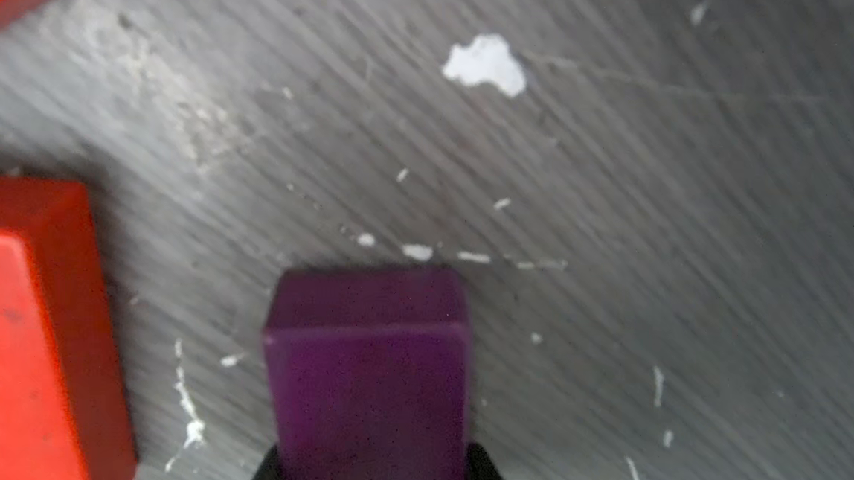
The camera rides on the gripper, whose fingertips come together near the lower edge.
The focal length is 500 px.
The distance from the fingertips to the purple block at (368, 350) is 0.04 metres.
